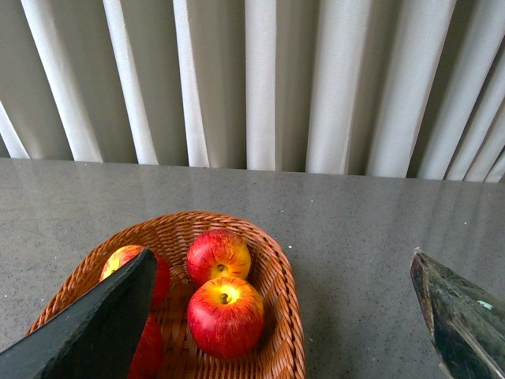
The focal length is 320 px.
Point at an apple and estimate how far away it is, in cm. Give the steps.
Position in the image: (225, 308)
Edge pixels: (225, 276), (225, 358)
Span in pixels = 358 - 276 = 82 px
Physical span ≈ 7.1 cm
Depth = focal length × physical span / span in pixels = 320 × 7.1 / 82 = 27.7 cm
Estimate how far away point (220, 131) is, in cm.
66.8
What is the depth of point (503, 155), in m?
0.61
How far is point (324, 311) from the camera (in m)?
0.38
